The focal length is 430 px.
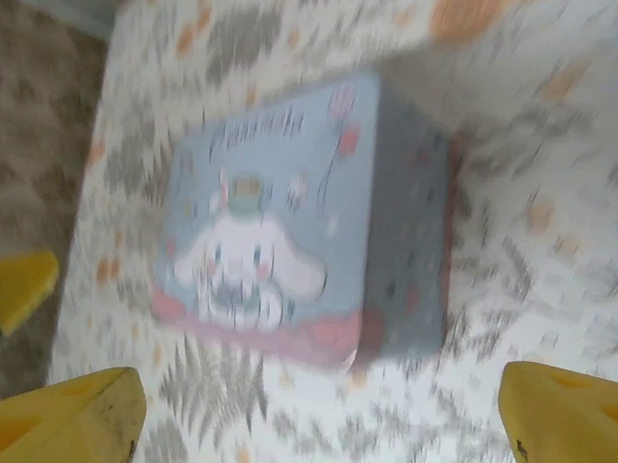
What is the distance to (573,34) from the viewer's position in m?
0.19

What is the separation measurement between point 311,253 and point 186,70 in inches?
15.00

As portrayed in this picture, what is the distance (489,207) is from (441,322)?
62 mm

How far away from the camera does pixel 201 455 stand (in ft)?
1.11

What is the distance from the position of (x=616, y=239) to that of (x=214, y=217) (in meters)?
0.20

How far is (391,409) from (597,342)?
10.7 cm

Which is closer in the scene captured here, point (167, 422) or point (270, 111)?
point (270, 111)

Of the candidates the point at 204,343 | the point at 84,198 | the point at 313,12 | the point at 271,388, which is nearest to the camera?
the point at 271,388

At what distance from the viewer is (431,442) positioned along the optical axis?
210mm

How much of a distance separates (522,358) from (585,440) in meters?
0.13

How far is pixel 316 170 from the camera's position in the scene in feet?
0.63

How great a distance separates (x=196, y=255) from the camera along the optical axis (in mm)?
252

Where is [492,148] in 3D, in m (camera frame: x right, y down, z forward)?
(0.093, -0.042, 0.213)

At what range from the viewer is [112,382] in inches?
3.29

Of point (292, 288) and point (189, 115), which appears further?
point (189, 115)

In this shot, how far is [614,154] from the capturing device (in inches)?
6.87

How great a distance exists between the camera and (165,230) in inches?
11.21

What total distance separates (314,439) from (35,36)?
2.596ft

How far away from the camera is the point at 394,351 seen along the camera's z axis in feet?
0.59

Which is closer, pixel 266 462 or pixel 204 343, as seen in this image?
pixel 266 462

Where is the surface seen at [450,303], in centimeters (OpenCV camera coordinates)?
(7.2, 3.7, 21.5)

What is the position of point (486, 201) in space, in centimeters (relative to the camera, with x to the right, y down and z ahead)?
(8.9, -1.5, 21.0)

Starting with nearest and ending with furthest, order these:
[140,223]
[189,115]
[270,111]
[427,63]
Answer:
[270,111] < [427,63] < [189,115] < [140,223]
